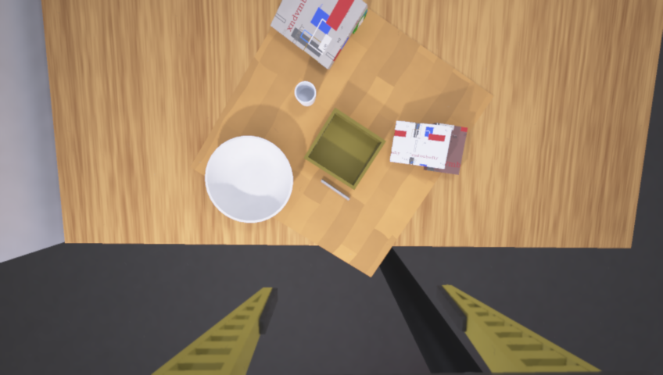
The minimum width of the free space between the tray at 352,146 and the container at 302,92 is 33 mm.
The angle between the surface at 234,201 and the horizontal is 38 deg.
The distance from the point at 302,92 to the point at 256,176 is 157 mm.
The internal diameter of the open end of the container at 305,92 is 28 mm.
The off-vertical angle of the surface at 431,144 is 75 deg.
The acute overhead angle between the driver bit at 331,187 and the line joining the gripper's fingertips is 36 deg.
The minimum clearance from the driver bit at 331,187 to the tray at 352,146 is 14 mm.
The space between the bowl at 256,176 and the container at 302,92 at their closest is 76 mm.
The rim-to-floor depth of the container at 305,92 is 27 mm.
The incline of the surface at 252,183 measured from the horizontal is 0 deg.
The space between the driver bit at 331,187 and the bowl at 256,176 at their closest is 51 mm.
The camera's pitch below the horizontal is 83 deg.
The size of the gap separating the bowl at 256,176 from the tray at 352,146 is 24 mm.
